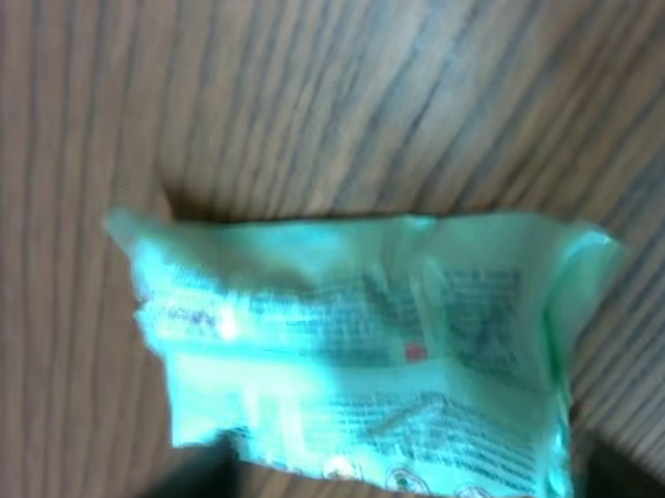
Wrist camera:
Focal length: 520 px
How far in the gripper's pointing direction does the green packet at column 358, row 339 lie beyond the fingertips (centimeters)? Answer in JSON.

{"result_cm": 4.7}

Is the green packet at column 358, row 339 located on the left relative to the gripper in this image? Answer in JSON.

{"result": true}

